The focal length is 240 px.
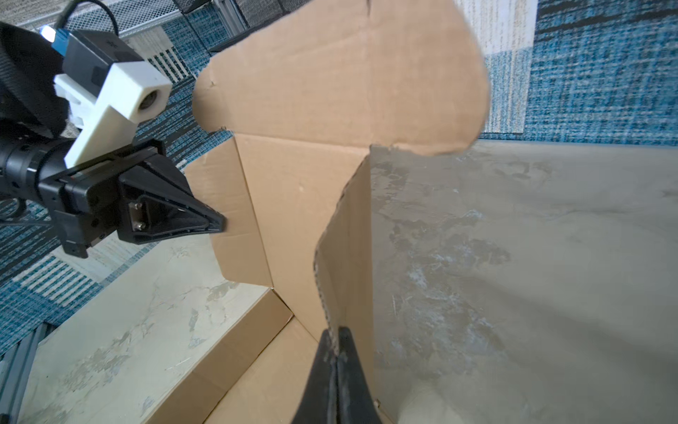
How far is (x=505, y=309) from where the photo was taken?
0.678 feet

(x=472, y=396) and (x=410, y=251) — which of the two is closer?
(x=472, y=396)

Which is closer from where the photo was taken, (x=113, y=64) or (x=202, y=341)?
(x=113, y=64)

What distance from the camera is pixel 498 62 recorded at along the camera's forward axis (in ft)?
1.08

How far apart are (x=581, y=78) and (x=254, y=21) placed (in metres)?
0.62

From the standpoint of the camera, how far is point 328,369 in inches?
2.84

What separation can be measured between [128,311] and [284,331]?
1.137ft

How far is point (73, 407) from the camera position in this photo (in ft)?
1.06

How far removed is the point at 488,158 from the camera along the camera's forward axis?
13.32 inches

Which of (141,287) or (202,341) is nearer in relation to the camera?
(202,341)

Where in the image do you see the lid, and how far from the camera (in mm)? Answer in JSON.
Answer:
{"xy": [348, 73], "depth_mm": 83}

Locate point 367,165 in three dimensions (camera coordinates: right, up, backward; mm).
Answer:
(13, 16, -95)

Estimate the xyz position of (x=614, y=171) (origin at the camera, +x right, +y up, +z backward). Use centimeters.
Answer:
(29.8, 3.8, -25.4)

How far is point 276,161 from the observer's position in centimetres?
14.9

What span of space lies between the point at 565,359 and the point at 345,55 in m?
0.24

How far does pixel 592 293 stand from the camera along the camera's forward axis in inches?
7.53

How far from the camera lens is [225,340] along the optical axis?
0.24 metres

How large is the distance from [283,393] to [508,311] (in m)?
0.22
